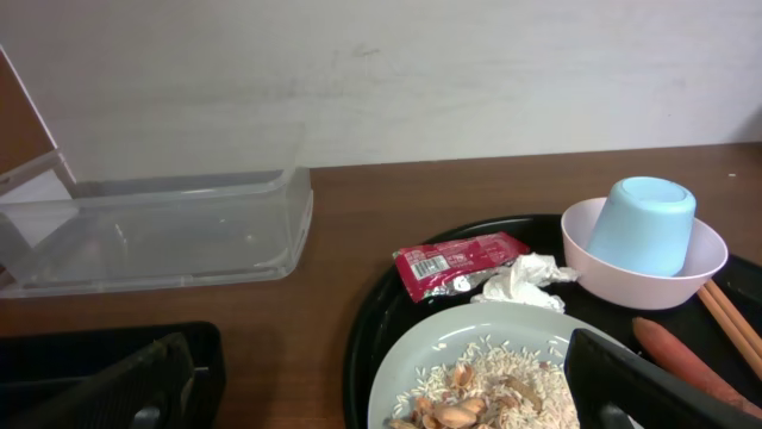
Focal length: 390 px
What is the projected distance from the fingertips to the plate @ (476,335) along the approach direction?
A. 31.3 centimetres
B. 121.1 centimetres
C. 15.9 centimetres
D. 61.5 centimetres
C. 15.9 centimetres
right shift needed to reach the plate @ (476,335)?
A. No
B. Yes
B. Yes
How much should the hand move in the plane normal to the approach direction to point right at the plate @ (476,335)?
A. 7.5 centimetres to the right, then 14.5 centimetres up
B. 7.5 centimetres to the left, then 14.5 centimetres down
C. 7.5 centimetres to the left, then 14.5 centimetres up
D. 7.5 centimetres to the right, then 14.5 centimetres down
D. 7.5 centimetres to the right, then 14.5 centimetres down
